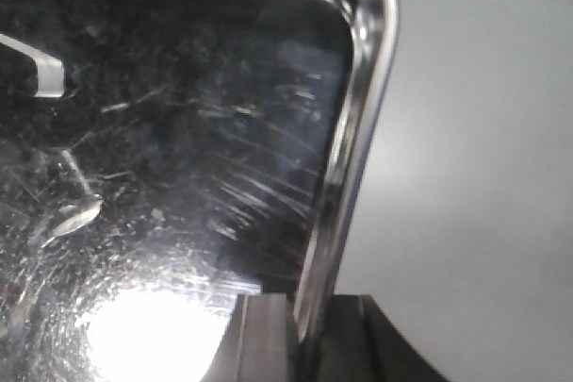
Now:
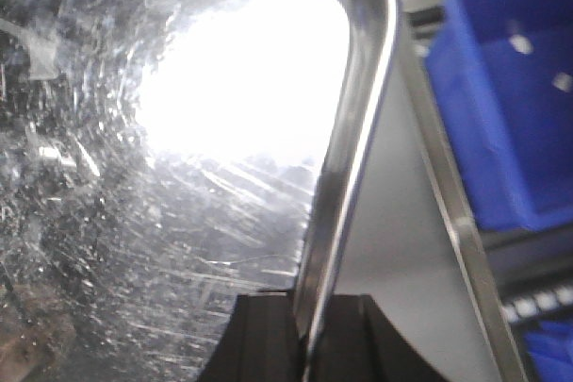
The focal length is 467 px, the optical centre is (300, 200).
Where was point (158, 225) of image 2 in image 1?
[160, 228]
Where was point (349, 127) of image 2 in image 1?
[349, 131]
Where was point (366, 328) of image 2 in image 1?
on the gripper
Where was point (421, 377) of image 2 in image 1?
on the gripper
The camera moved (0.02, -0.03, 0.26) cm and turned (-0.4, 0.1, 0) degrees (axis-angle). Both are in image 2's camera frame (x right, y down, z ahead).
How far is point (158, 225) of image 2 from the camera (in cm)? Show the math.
In image 1: (160, 228)
Lens distortion: small
With the camera's turn undone = (160, 228) rotated by (0.4, -0.1, 0) degrees = (159, 225)
Parallax in x = 159 − 158 = 1 px, too small to triangulate
Depth ≈ 16.3 cm
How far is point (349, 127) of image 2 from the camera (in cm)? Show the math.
In image 1: (349, 131)
Lens distortion: small
With the camera's turn undone = (349, 131) rotated by (0.4, -0.1, 0) degrees = (348, 128)
Parallax in x = 348 − 349 = -1 px, too small to triangulate
Depth ≈ 14.0 cm
